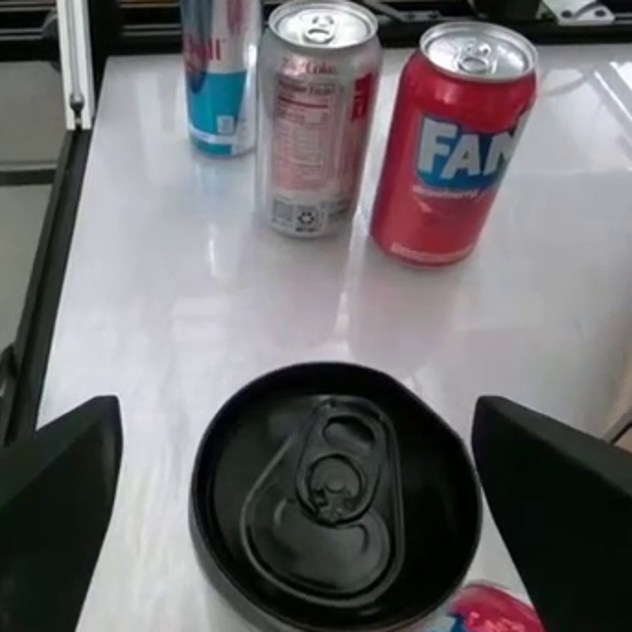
Excluding the object nearer the left edge of the view, which one remains, the silver can at pixel [317, 48] or the red can at pixel [465, 98]? Answer: The red can.
Taking x as the pixel column, increasing rightward, which object would argmax over x return: the red can at pixel [465, 98] or the silver-and-blue can at pixel [207, 34]? Answer: The red can.
Suppose a robot labels objects in order along a horizontal pass, and the silver-and-blue can at pixel [207, 34] gets an earlier label than the silver can at pixel [317, 48]. Did it start at the left or right? Answer: Left.
